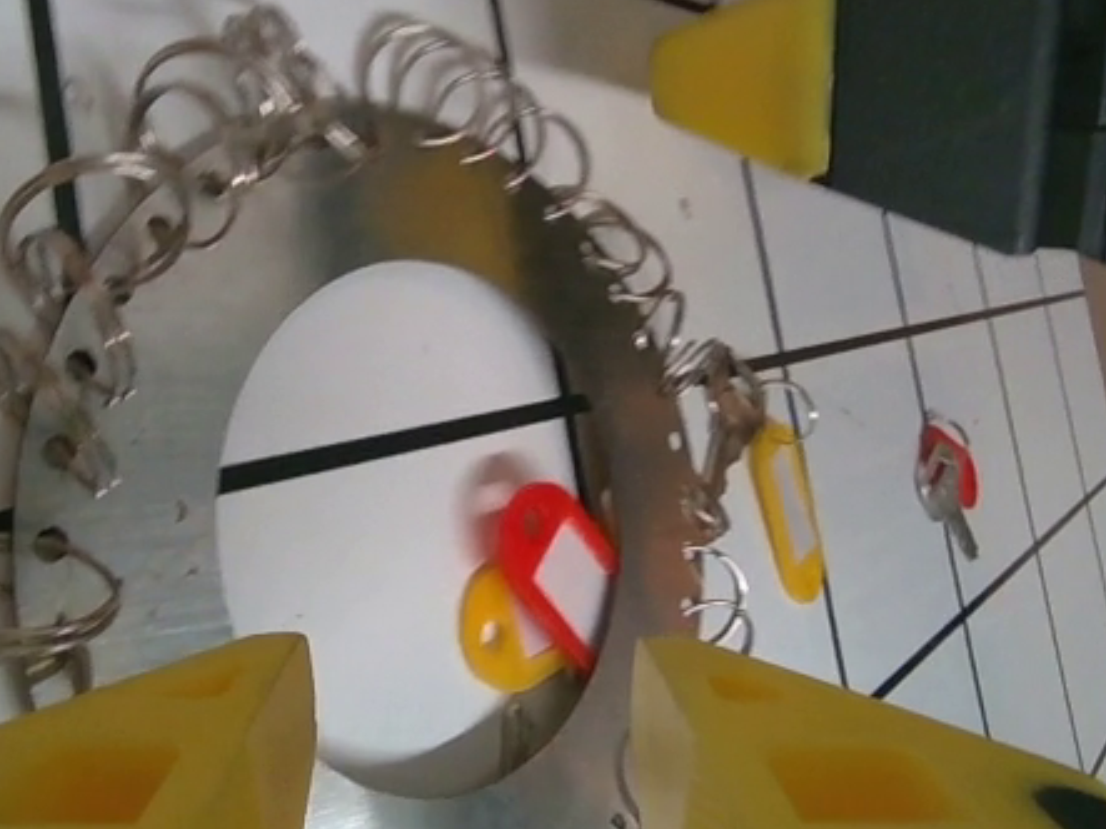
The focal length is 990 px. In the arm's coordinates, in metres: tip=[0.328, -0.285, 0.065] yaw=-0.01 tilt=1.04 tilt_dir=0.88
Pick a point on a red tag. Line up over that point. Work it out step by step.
Red tag: pixel (555, 553)
Going straight down, the gripper lands at: (160, 655)
Offset right in the picture ≈ 0.074 m
Offset up in the picture ≈ 0.016 m
Picture right, in the arm's axes = (cos(yaw), sin(yaw)) = (cos(-0.01), sin(-0.01)) = (1.000, -0.010)
Picture up, in the arm's axes = (-sin(yaw), cos(yaw)) = (0.010, 1.000)
Move = offset right × picture right + offset up × picture up = 0.074 × (1.000, -0.010) + 0.016 × (0.010, 1.000) = (0.074, 0.015) m
New position = tip + move = (0.328, -0.285) + (0.074, 0.015) = (0.402, -0.270) m
Distance to move = √(0.074² + 0.015²) = 0.076 m
Lined up to begin with (within 0.02 m)? 0.076 ≥ 0.02, so no
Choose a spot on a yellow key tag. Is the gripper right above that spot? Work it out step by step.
Yellow key tag: pixel (777, 463)
Going straight down, the gripper lands at: (160, 655)
Offset right in the picture ≈ 0.173 m
Offset up in the picture ≈ 0.042 m
Picture right, in the arm's axes = (cos(yaw), sin(yaw)) = (cos(-0.01), sin(-0.01)) = (1.000, -0.010)
Picture up, in the arm's axes = (-sin(yaw), cos(yaw)) = (0.010, 1.000)
Move = offset right × picture right + offset up × picture up = 0.173 × (1.000, -0.010) + 0.042 × (0.010, 1.000) = (0.173, 0.040) m
New position = tip + move = (0.328, -0.285) + (0.173, 0.040) = (0.501, -0.245) m
Distance to move = √(0.173² + 0.040²) = 0.178 m
Lined up (within 0.02 m)? 0.178 ≥ 0.02, so no
